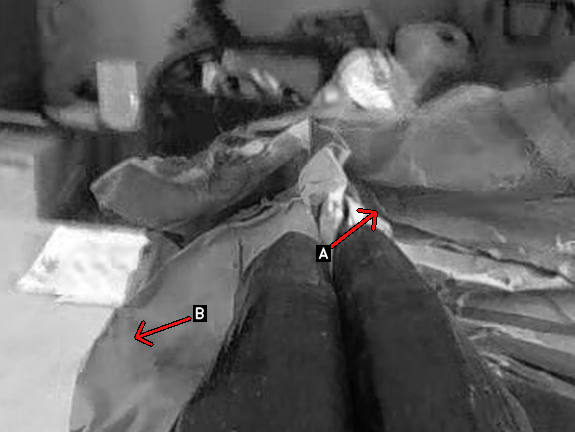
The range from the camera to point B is 11.8 cm.
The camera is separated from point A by 12.9 cm.
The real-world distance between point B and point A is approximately 5.1 cm.
